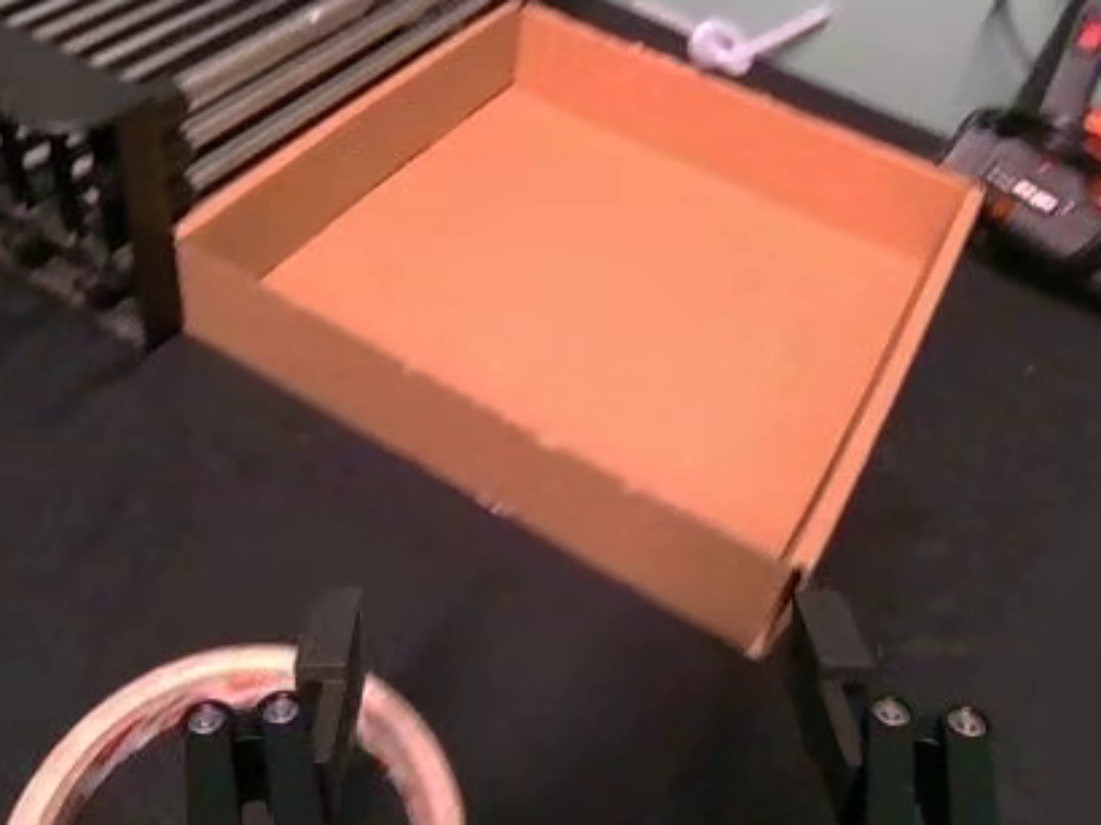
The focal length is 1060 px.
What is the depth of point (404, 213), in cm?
38.5
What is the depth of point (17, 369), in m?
0.31
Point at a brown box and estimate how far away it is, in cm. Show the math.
Position in the image: (621, 291)
Edge pixels: (317, 128), (878, 427)
Size in the image = √((878 - 317)² + (427 - 128)²) = 636 px
Physical size ≈ 20.0 cm
Depth = focal length · physical size / size in the image = 1060 · 20.0 / 636 = 33.3 cm
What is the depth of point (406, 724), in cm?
23.5
